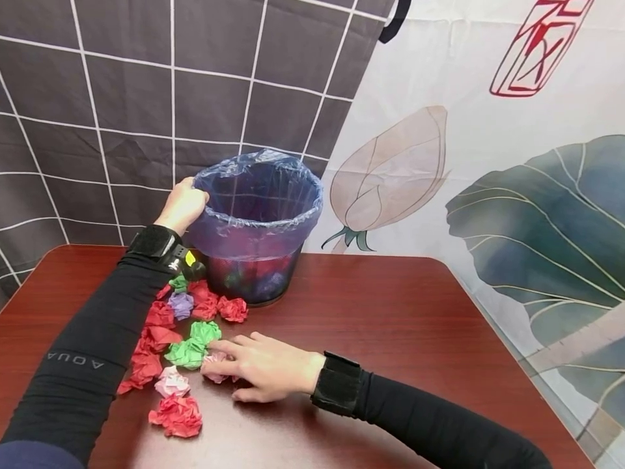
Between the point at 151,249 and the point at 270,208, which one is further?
the point at 270,208

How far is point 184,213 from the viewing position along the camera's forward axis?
41.9 cm

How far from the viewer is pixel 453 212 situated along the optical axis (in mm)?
777

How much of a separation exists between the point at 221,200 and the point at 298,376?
38.7 cm

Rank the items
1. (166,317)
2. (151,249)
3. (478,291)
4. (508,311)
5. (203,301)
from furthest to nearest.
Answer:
(478,291) > (508,311) > (203,301) > (166,317) > (151,249)

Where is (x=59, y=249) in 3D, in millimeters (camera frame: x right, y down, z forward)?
(-572, 37, 621)

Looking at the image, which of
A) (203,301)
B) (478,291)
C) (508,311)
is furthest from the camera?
(478,291)

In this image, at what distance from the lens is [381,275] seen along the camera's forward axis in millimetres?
781

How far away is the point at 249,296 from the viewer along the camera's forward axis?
60.9 centimetres

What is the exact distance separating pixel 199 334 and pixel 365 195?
46.8cm

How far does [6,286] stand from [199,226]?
522 millimetres

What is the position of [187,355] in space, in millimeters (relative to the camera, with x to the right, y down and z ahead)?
(-207, 222, 483)

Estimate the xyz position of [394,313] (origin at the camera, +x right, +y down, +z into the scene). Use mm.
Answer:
(172, 188, 690)

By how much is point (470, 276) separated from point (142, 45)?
0.872 meters

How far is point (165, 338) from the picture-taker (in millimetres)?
497

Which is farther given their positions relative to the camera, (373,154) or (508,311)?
(508,311)

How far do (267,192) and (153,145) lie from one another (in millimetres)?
242

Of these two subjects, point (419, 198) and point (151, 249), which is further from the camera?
point (419, 198)

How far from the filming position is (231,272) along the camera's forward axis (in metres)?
0.555

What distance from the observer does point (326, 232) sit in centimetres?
77.2

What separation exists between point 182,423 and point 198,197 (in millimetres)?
359

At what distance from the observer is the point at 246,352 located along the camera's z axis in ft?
1.475

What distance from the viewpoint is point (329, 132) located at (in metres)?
0.587
